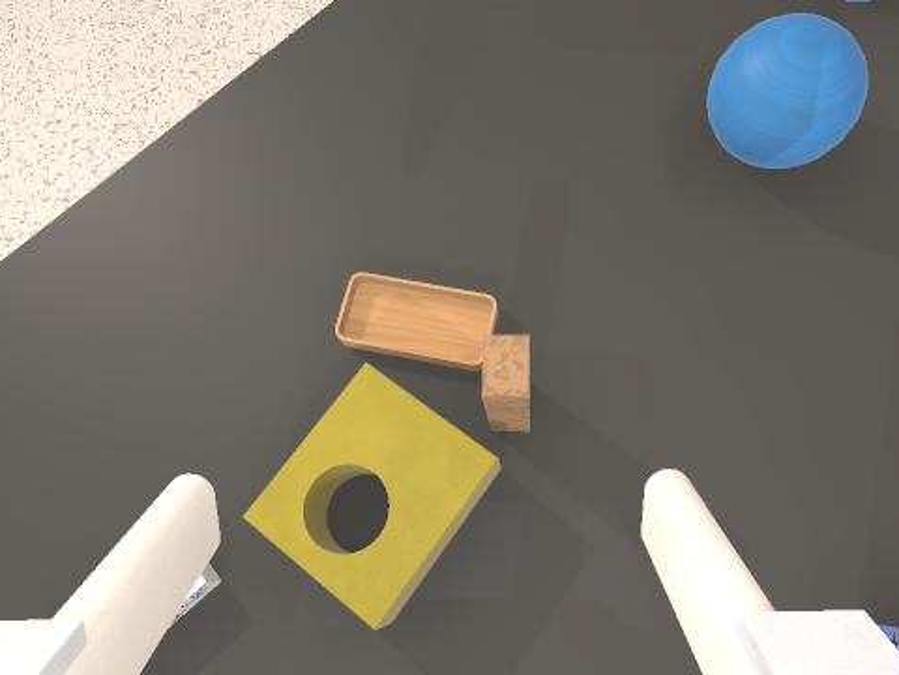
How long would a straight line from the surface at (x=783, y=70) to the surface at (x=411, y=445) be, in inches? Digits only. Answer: 8.6
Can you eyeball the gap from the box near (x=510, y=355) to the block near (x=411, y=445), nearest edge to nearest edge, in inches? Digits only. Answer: 0.4
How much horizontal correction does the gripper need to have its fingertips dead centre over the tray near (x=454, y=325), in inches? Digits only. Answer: 3.9
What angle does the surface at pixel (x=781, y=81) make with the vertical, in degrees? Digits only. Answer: 54
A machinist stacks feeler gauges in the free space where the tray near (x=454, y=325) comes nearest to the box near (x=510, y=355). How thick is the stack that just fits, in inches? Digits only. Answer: 0.3
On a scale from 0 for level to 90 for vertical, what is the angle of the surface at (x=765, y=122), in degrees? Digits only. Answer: 66
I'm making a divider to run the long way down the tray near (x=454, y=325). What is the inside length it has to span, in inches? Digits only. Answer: 2.7
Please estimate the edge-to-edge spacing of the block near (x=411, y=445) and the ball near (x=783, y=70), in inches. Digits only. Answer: 7.0
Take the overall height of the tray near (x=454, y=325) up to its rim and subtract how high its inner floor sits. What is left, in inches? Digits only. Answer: 0.3
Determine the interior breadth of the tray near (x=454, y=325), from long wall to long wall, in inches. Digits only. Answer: 1.2
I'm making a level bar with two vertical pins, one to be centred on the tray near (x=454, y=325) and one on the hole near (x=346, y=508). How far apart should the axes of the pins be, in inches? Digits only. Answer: 3.6
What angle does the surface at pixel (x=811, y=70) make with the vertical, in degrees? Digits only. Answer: 67
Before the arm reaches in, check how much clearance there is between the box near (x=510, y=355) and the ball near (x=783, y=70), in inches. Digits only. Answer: 5.5
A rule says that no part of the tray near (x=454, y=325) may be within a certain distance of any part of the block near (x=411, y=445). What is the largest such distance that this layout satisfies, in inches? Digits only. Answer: 0.5
